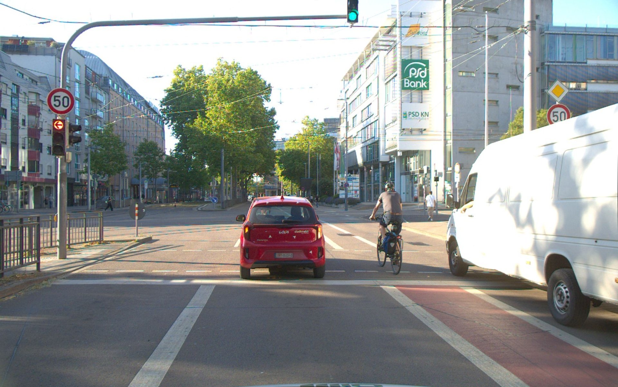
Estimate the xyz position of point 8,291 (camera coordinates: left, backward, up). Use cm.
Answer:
(456, -775, -143)

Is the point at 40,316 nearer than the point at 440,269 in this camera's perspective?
Yes

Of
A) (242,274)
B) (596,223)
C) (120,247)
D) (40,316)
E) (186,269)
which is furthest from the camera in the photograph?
(120,247)

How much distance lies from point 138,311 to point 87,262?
5523 millimetres

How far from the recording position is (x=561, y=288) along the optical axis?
6.70 metres

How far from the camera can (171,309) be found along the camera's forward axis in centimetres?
705

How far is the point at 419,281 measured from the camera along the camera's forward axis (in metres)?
9.60

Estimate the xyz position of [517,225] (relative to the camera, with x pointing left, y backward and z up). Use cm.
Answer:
(-310, -791, -50)

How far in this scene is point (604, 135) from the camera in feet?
19.7

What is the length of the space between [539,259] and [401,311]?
81.0 inches

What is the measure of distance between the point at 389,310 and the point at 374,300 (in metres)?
0.72

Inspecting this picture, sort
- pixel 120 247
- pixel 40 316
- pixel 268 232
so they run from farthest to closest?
pixel 120 247 → pixel 268 232 → pixel 40 316

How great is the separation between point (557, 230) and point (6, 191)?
66.7 m

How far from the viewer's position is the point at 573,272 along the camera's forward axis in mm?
6464

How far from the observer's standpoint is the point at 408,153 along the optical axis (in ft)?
231

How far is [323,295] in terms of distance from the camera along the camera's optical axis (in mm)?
8234

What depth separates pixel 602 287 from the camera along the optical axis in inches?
231

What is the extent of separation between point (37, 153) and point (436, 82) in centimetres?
5220

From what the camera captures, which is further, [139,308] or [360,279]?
[360,279]

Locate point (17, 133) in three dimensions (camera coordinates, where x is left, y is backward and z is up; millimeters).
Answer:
(36379, -63724, 6644)

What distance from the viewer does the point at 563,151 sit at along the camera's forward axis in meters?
6.87

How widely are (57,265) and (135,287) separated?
3.57 m

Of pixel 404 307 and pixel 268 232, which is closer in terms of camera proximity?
pixel 404 307
